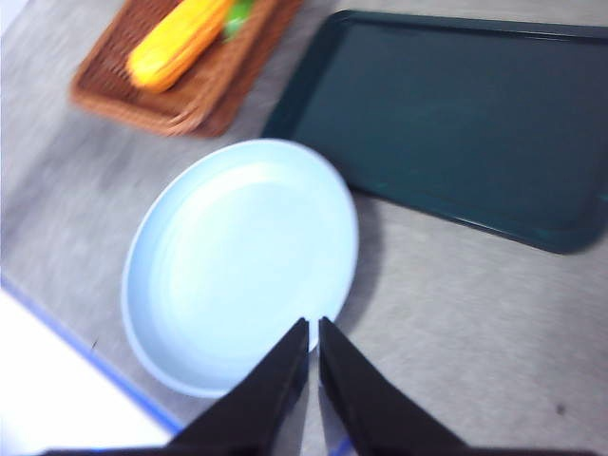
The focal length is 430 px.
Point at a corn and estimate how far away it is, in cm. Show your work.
Location: (169, 49)
Edge pixels: (161, 22), (196, 55)
Apparent size = sqrt((196 - 161)^2 + (55 - 22)^2) = 48 px
Actual size: about 4.6 cm
Depth = focal length * actual size / apparent size = 430 * 4.6 / 48 = 41.2 cm
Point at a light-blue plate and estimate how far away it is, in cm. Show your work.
Location: (243, 249)
Edge pixels: (124, 322), (352, 204)
Apparent size = sqrt((352 - 124)^2 + (322 - 204)^2) = 257 px
Actual size: about 20.1 cm
Depth = focal length * actual size / apparent size = 430 * 20.1 / 257 = 33.6 cm
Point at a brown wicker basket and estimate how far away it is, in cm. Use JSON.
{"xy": [201, 104], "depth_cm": 34.5}
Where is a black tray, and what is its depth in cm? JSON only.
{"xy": [467, 121], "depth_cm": 31.0}
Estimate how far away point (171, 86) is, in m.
0.454
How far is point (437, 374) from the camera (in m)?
0.255
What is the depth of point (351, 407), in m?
0.075
